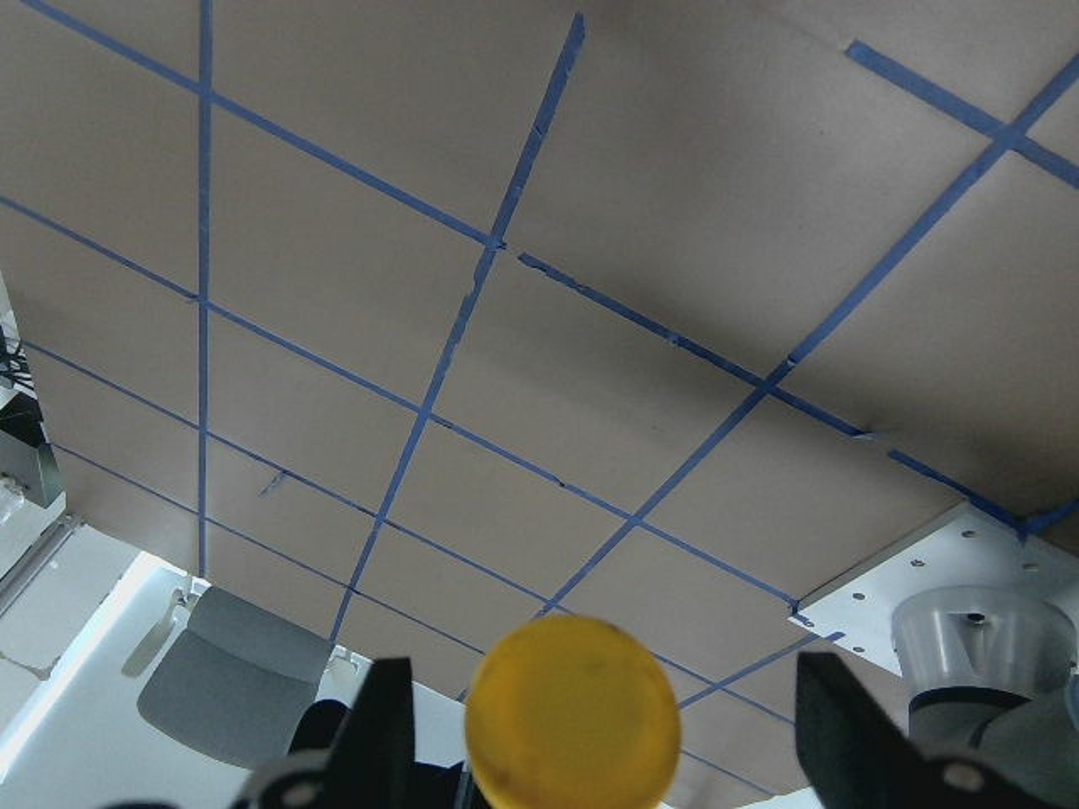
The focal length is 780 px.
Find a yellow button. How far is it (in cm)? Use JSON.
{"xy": [570, 712], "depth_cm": 13.7}
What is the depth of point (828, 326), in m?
0.56
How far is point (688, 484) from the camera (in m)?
0.73
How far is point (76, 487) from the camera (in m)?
1.20
